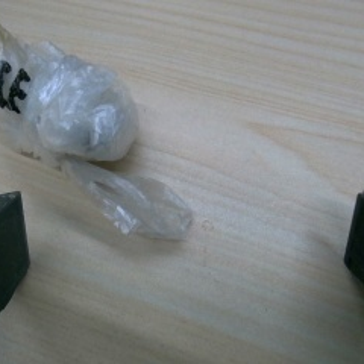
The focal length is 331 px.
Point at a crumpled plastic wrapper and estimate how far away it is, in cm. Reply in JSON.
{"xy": [63, 106], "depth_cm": 8.6}
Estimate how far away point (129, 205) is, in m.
0.092
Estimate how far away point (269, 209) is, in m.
0.104
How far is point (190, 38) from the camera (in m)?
0.140
